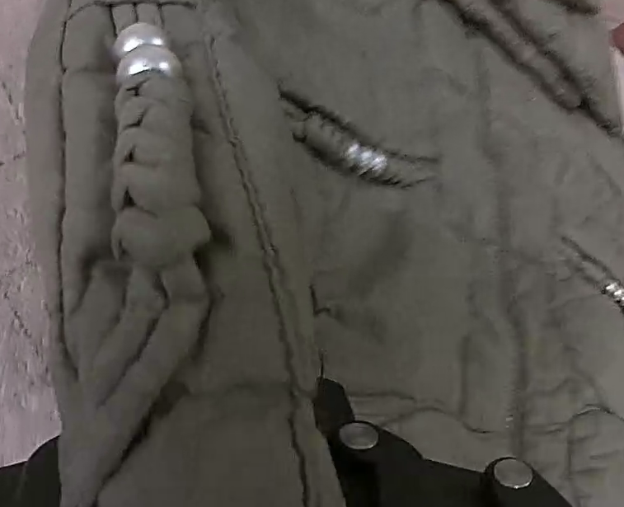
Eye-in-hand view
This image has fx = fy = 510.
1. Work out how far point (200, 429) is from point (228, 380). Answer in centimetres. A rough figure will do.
The distance is about 1 cm.
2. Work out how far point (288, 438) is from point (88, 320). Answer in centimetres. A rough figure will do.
The distance is about 4 cm.
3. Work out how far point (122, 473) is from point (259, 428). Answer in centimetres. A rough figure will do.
The distance is about 2 cm.
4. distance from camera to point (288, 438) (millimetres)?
Estimated at 73 mm.
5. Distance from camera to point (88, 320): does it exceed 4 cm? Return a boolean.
true
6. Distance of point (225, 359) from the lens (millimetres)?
Maybe 79 mm.
